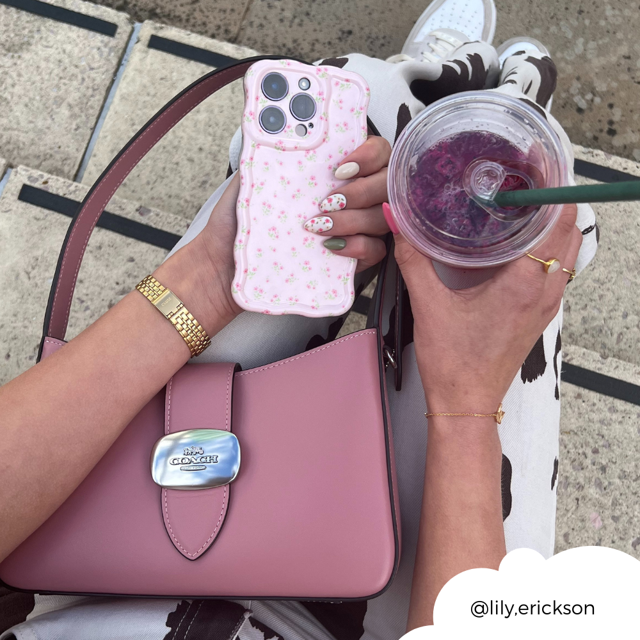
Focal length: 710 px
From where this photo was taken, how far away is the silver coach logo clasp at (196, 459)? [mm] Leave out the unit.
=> 424
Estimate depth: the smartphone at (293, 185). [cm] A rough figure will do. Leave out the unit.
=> 44
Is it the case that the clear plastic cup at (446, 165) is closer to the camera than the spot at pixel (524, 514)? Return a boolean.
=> true
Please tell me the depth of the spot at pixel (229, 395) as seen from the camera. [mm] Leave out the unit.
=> 436
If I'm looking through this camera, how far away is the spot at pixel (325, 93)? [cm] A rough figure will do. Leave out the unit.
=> 44
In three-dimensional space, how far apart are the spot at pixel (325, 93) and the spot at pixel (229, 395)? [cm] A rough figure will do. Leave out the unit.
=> 20
